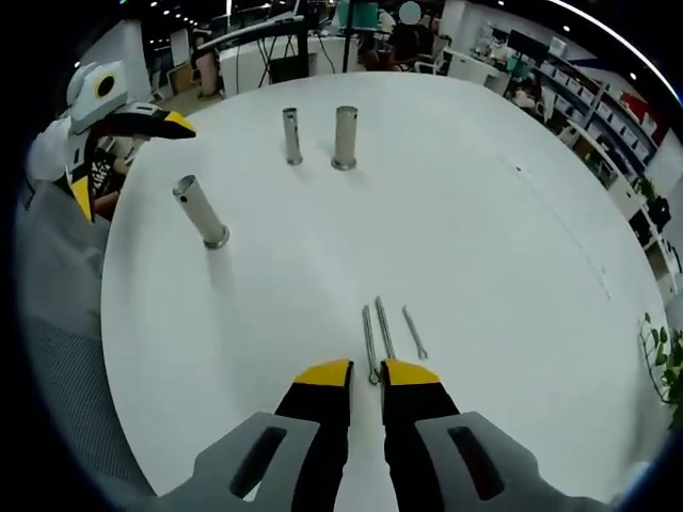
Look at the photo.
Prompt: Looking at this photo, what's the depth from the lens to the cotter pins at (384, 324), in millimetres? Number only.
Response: 143

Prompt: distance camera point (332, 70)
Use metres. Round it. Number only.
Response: 1.36

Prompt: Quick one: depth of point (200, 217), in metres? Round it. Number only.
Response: 0.13

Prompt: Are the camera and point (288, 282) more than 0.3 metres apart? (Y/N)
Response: N

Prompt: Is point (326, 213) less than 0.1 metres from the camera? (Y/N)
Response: N

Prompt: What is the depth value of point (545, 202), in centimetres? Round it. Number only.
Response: 24

